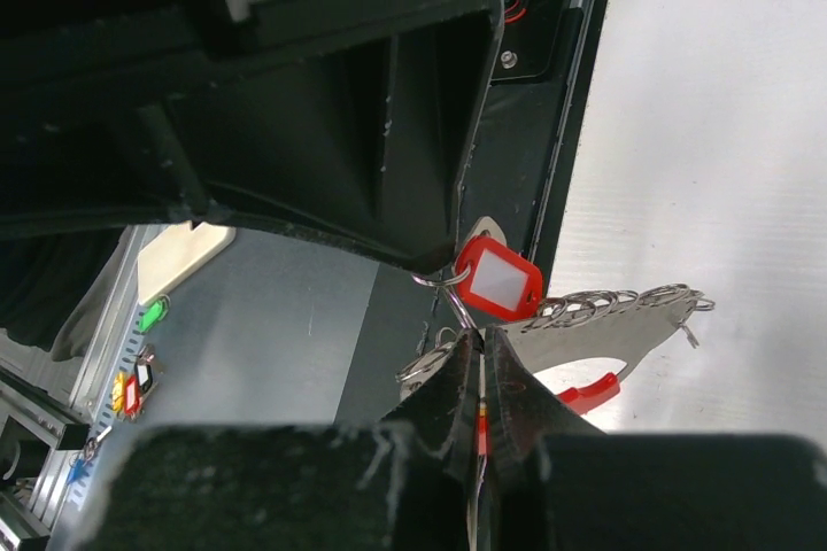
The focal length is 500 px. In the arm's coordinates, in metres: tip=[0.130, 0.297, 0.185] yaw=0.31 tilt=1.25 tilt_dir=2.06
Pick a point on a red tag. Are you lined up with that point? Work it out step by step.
Red tag: pixel (499, 289)
Where the gripper would land if lowered straight down: (483, 338)
Offset right in the picture ≈ -0.001 m
Offset up in the picture ≈ 0.019 m
Picture right, in the arm's axes = (cos(yaw), sin(yaw)) = (cos(0.31), sin(0.31)) = (0.952, 0.305)
Picture up, in the arm's axes = (-sin(yaw), cos(yaw)) = (-0.305, 0.952)
Move = offset right * picture right + offset up * picture up = -0.001 * (0.952, 0.305) + 0.019 * (-0.305, 0.952) = (-0.007, 0.018) m
New position = tip + move = (0.130, 0.297) + (-0.007, 0.018) = (0.123, 0.315) m
Distance to move = sqrt((-0.007)^2 + 0.018^2) = 0.019 m
Lined up (within 0.02 m)? 0.019 < 0.02, so yes
